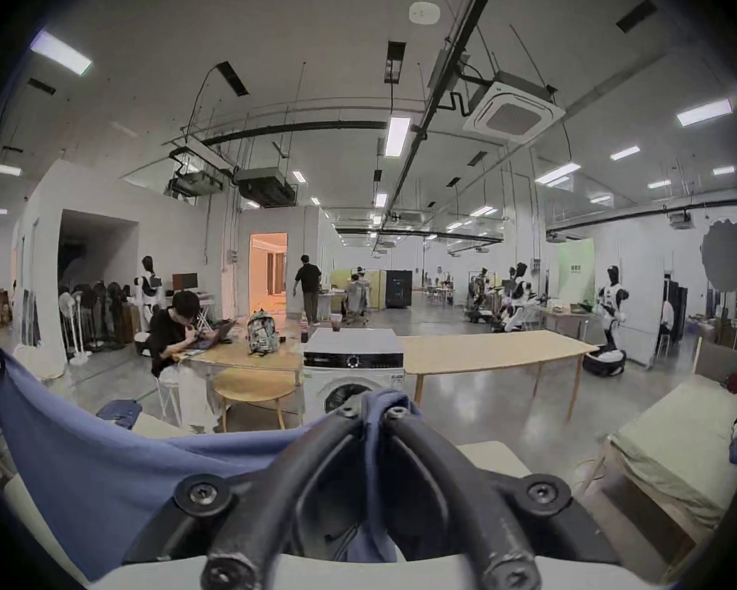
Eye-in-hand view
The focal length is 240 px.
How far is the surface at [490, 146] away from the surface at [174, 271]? roughly 29.9 feet
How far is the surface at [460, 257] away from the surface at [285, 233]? roughly 18.2 feet
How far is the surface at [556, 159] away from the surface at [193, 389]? roughly 30.8 feet
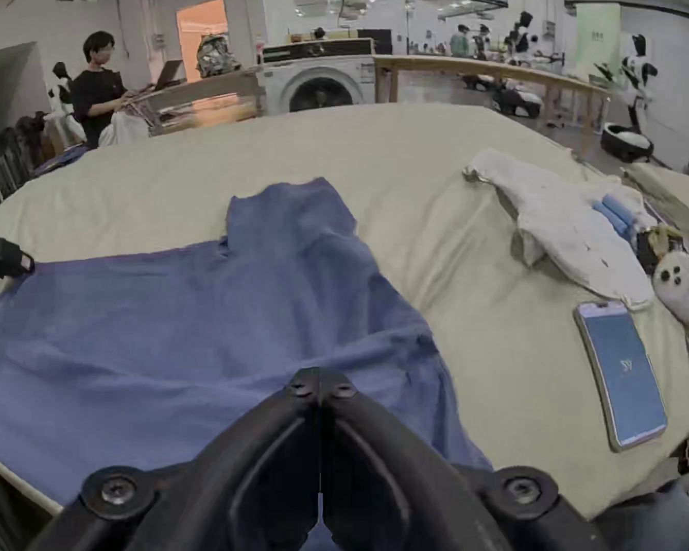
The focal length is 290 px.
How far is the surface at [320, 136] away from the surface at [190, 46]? roughly 22.3 feet
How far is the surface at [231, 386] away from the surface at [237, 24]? roughly 22.5 feet
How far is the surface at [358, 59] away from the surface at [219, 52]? roughly 2.8 feet
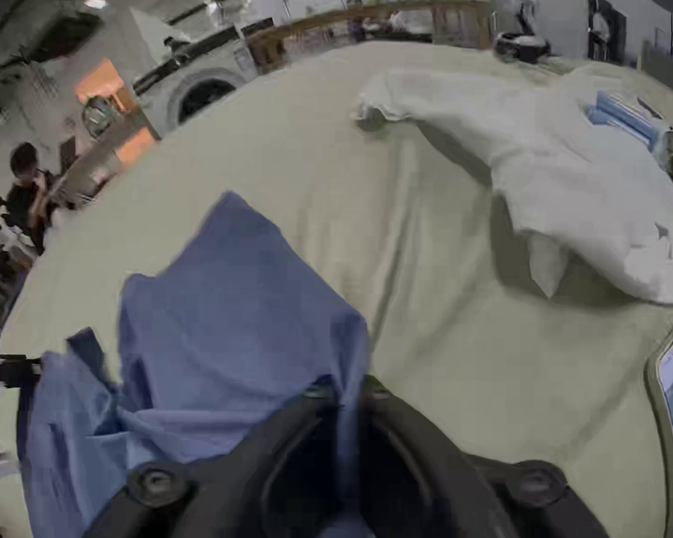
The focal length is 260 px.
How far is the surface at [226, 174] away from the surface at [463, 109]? roughly 0.8 feet
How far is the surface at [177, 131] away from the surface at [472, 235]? roughly 2.6 feet
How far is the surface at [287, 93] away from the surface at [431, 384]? roughly 1.7 feet
